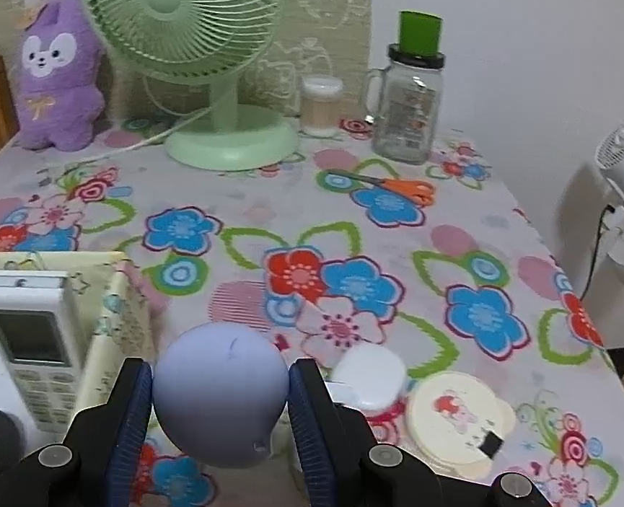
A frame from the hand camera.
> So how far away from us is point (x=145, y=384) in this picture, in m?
About 0.107 meters.
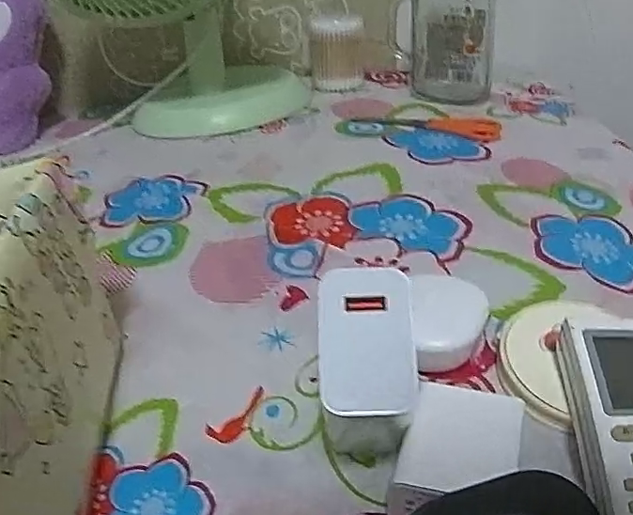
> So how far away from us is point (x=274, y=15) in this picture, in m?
About 0.612 meters.
